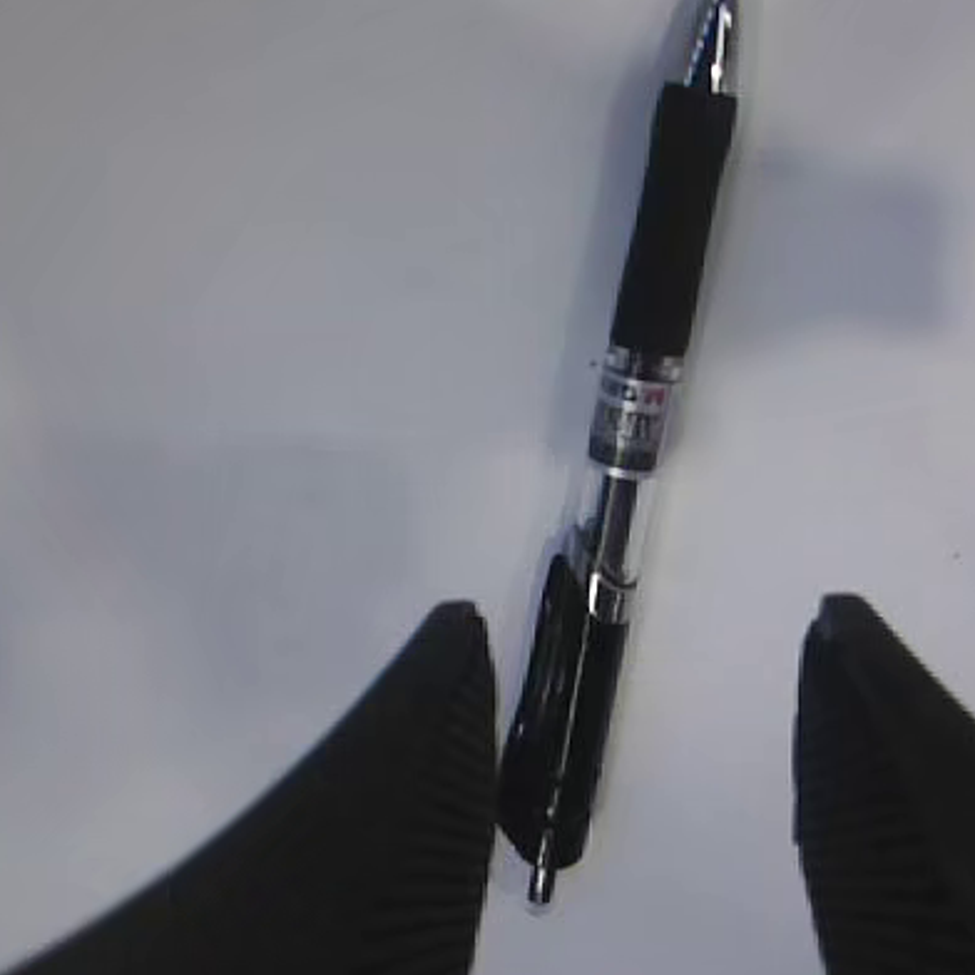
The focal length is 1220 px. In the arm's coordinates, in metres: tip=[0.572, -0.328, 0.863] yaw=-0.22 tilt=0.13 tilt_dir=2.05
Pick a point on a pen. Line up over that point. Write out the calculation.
Pen: pixel (590, 580)
Going straight down, the gripper lands at: (665, 414)
Offset right in the image ~ -0.011 m
Offset up in the image ~ -0.027 m
Image right, in the arm's axes = (cos(yaw), sin(yaw)) = (cos(-0.22), sin(-0.22)) = (0.976, -0.218)
Image up, in the arm's axes = (-sin(yaw), cos(yaw)) = (0.218, 0.976)
Move = offset right * image right + offset up * image up = -0.011 * (0.976, -0.218) + (-0.027) * (0.218, 0.976) = (-0.017, -0.024) m
New position = tip + move = (0.572, -0.328) + (-0.017, -0.024) = (0.555, -0.352) m
Length of the move = sqrt((-0.017)**2 + (-0.024)**2) = 0.029 m
Already lined up (within 0.02 m)? 0.029 >= 0.02, so no
